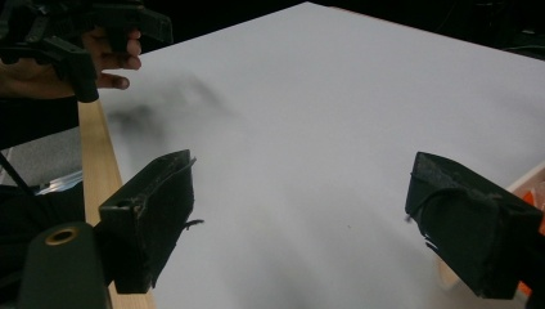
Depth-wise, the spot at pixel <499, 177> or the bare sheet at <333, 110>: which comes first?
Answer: The spot at pixel <499, 177>
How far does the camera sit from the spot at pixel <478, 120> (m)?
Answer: 0.284m
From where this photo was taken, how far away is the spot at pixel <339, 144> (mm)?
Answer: 284mm
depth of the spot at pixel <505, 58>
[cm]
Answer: 36.8cm
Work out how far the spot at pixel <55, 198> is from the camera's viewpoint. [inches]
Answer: 13.4in
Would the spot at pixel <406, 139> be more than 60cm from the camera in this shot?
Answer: Nope
